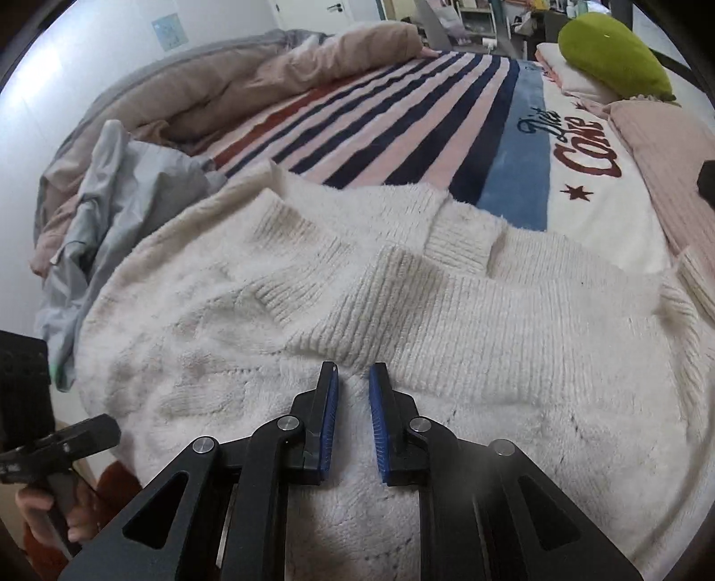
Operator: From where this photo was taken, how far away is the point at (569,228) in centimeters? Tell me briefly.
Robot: 17.6 cm, roughly.
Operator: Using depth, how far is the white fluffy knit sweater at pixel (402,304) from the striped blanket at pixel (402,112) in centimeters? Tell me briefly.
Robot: I get 40.1 cm.
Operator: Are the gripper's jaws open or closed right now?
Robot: Open, with a gap between them
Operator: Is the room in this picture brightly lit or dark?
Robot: Fairly brightly lit
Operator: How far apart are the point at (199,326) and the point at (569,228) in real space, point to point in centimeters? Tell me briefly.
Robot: Around 29.1 cm, point to point.
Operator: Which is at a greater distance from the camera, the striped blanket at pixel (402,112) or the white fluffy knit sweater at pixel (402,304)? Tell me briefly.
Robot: It would be the striped blanket.
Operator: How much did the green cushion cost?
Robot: Can't tell from the photo
